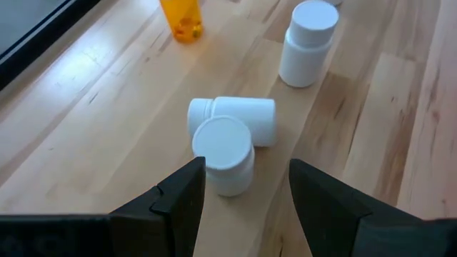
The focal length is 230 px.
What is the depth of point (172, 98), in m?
0.24
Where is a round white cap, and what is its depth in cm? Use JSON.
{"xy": [315, 13], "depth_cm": 17.9}
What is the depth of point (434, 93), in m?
0.22
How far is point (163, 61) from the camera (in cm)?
26.3
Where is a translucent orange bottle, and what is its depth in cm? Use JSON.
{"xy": [188, 29], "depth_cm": 26.2}
